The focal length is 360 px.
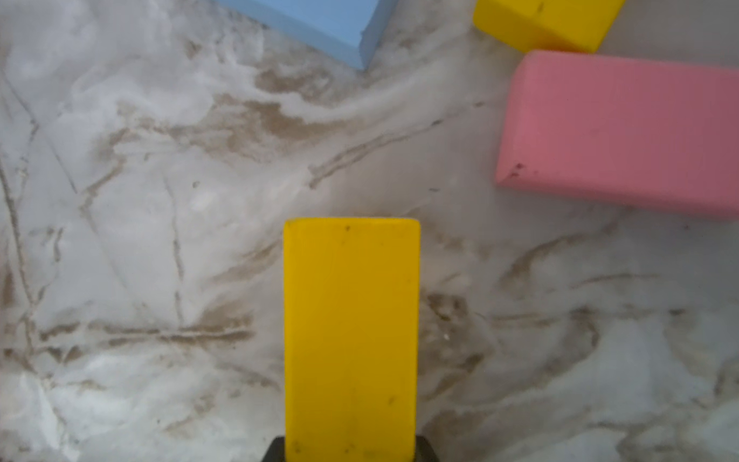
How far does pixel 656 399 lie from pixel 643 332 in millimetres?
17

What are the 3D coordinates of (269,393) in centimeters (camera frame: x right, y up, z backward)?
(-3.2, -4.8, -11.0)

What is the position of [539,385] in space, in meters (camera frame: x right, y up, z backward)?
(0.047, -0.040, -0.102)

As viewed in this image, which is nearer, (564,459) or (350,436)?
(350,436)

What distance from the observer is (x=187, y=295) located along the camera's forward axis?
0.113 metres

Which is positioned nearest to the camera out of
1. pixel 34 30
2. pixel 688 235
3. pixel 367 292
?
pixel 367 292

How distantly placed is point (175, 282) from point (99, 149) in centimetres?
4.9

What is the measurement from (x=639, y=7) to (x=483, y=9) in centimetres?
4.1

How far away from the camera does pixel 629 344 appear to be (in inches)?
3.91

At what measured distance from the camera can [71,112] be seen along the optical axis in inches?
4.61

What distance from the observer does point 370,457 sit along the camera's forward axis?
0.258 ft

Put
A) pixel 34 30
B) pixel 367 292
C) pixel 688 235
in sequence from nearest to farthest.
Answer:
pixel 367 292
pixel 688 235
pixel 34 30

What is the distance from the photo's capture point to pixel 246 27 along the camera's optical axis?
0.111 m

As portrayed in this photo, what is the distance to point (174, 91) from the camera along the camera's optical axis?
11.3 centimetres

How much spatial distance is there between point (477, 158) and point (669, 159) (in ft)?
0.135

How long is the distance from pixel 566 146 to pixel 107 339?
0.146 m

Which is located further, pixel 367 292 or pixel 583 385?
pixel 583 385

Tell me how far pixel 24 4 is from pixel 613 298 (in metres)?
0.202

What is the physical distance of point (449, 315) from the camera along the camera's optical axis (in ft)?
0.341

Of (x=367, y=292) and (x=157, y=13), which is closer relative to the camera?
(x=367, y=292)

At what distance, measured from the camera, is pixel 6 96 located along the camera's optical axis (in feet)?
0.393

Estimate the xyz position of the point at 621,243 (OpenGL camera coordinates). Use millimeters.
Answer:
(66, -3, -100)

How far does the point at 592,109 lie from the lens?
8.6 centimetres
